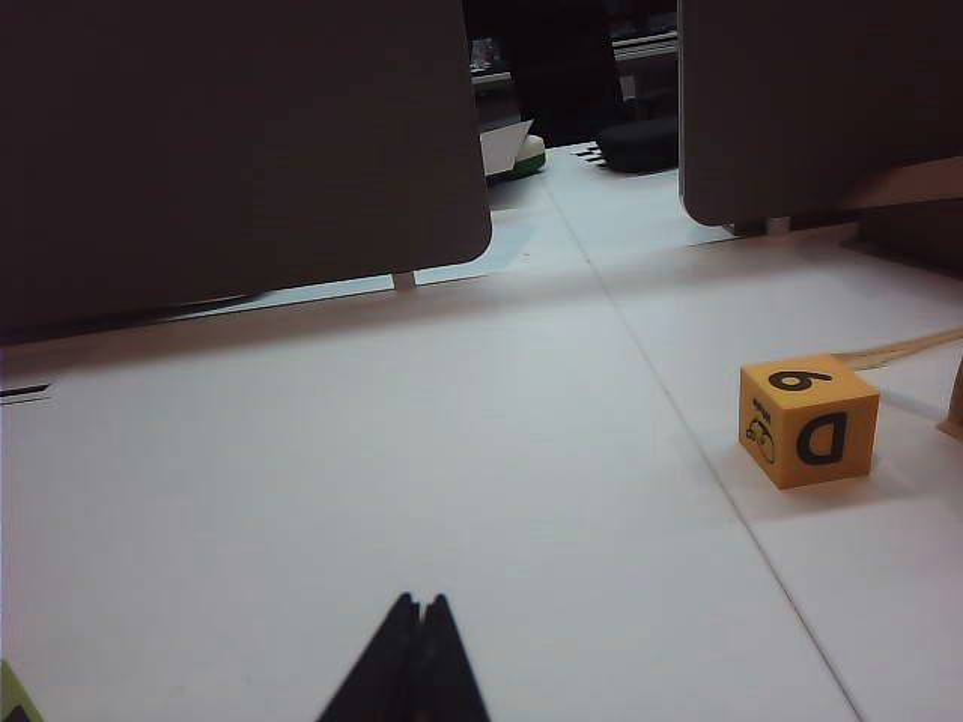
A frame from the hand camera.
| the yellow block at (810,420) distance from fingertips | 12.3 inches. |
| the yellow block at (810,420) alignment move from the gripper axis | 6.7 inches right and 5.1 inches down. |
